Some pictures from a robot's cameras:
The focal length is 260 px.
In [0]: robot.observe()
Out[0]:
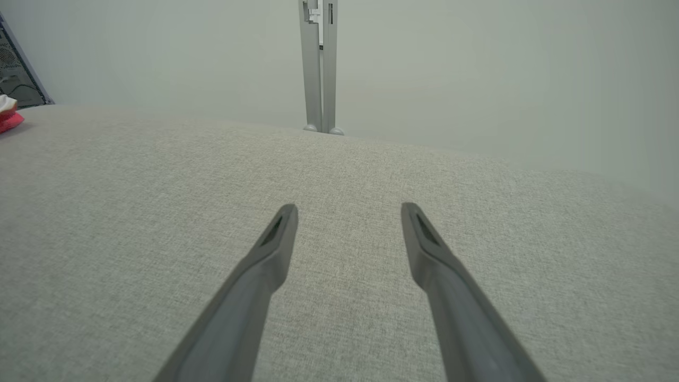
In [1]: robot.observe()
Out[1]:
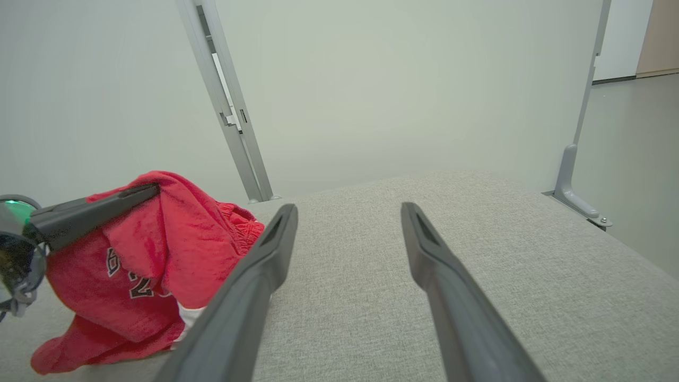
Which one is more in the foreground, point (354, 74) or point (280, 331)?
Should be point (280, 331).
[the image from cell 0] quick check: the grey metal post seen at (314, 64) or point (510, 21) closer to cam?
Point (510, 21) is the nearer one.
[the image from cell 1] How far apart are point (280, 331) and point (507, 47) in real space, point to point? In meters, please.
I get 0.808 meters.
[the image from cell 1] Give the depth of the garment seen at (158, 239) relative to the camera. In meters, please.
0.206 meters or so.
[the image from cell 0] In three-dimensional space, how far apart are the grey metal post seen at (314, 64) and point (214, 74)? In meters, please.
~0.269 meters
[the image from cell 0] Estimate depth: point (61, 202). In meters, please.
About 0.223 meters from the camera.
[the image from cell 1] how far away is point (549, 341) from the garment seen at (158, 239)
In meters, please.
I'd say 0.308 meters.
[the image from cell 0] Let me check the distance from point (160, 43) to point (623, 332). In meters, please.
My estimate is 0.913 meters.
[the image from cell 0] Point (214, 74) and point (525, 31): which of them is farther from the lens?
Point (214, 74), I'd say.
